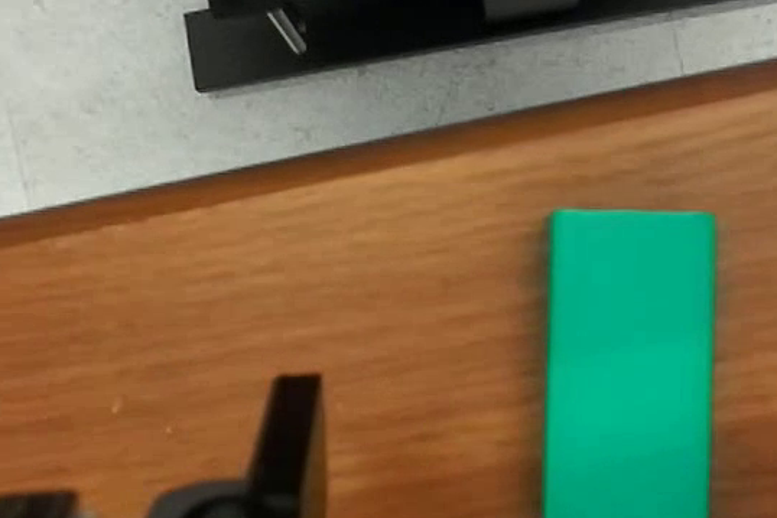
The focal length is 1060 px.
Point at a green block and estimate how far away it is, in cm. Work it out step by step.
Location: (633, 384)
Edges: (547, 379), (711, 383)
Span in pixels = sqrt((711 - 547)^2 + (383 - 379)^2) = 164 px
Actual span ≈ 3.1 cm
Distance from the camera = focal length * actual span / span in pixels = 1060 * 3.1 / 164 = 20.0 cm
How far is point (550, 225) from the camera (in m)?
0.207
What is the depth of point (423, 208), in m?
0.213
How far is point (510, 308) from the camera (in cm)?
21.3
